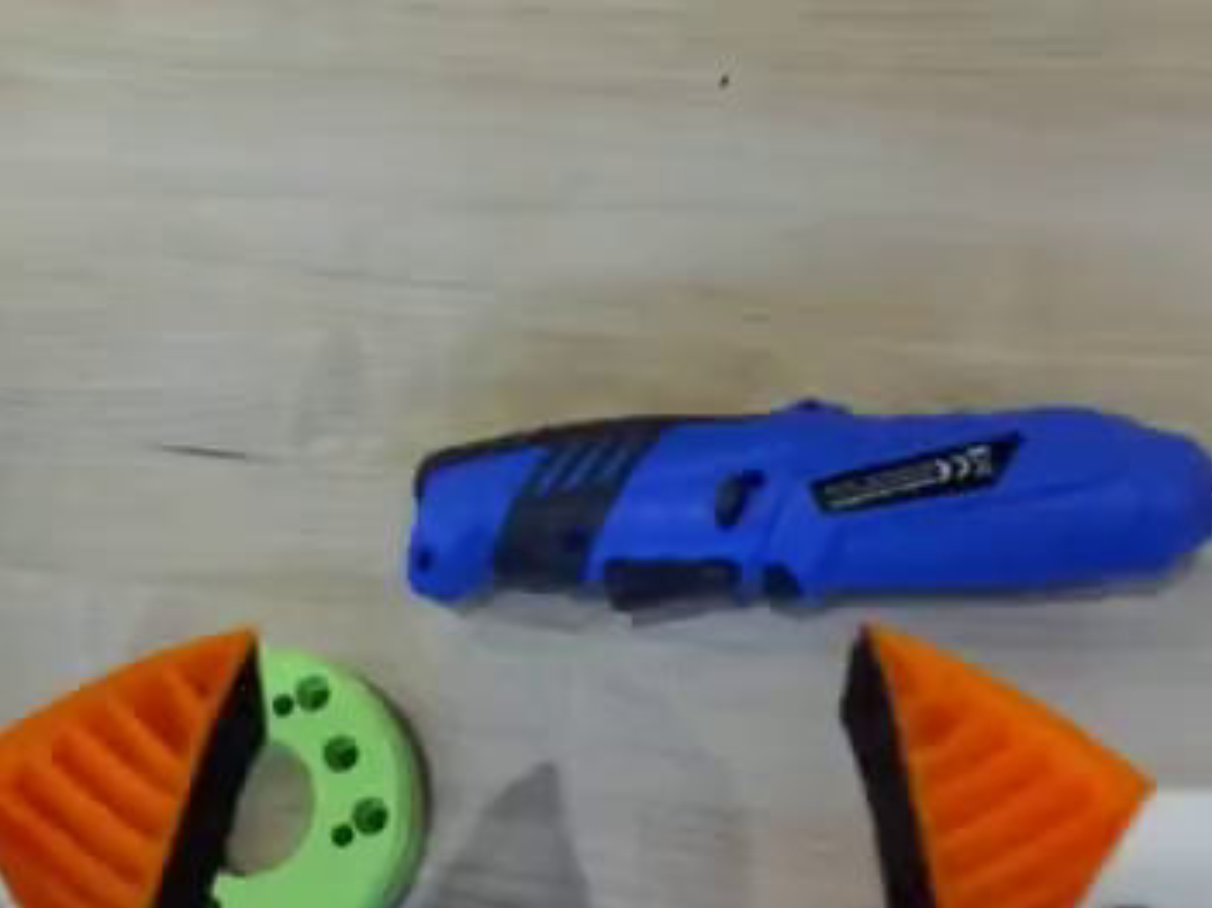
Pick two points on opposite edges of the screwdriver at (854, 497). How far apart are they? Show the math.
Physical span: about 4.7 cm
Edge pixels: (851, 413), (858, 593)
Apparent span = sqrt((858 - 851)^2 + (593 - 413)^2) = 180 px
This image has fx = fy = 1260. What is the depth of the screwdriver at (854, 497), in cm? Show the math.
Depth = focal length * physical span / apparent span = 1260 * 4.7 / 180 = 32.9 cm
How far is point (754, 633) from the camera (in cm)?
35.2
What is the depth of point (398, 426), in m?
0.391
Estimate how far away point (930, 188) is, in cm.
38.4
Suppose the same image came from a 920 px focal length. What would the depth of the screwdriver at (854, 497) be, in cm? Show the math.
Depth = focal length * physical span / apparent span = 920 * 4.7 / 180 = 24.0 cm
